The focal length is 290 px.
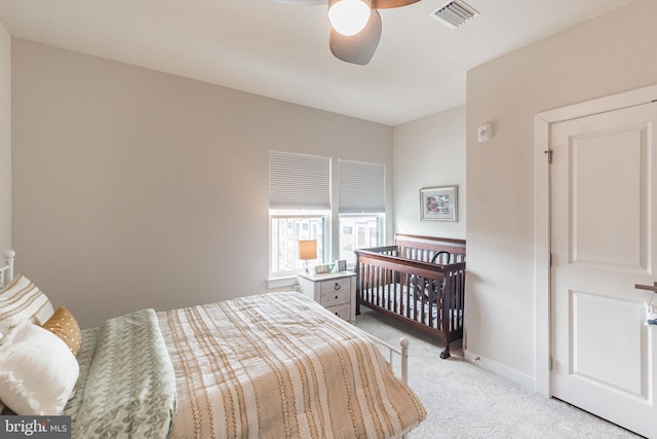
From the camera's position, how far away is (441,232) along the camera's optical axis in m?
3.69

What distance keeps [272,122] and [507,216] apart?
2.51 metres

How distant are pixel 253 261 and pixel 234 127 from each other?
1431 mm

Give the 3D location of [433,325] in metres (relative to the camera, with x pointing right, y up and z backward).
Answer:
(1.01, -1.02, -2.79)

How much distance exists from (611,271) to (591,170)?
0.66 m

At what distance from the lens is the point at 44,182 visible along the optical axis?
223 cm

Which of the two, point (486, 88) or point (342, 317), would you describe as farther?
point (342, 317)

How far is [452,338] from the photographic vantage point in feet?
8.91

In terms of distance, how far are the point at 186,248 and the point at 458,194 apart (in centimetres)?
309

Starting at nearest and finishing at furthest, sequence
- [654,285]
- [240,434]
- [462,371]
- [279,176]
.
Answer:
[240,434] → [654,285] → [462,371] → [279,176]

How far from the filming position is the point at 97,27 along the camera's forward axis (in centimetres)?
202

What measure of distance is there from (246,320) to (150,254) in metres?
1.33

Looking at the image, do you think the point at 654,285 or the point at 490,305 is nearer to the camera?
the point at 654,285

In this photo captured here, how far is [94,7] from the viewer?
1.83 metres

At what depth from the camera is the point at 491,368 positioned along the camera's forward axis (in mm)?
2451

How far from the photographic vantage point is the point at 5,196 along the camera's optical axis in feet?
6.70

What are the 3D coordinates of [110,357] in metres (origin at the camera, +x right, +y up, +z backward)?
(-1.03, -0.65, -1.38)

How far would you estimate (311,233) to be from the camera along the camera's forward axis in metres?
3.72

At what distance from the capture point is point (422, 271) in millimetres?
2865

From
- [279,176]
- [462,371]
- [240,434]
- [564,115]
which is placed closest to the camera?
[240,434]

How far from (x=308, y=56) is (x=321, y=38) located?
0.87ft

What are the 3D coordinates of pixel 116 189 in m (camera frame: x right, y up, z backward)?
(-1.82, 0.25, -2.48)

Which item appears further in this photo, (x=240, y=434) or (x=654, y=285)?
(x=654, y=285)
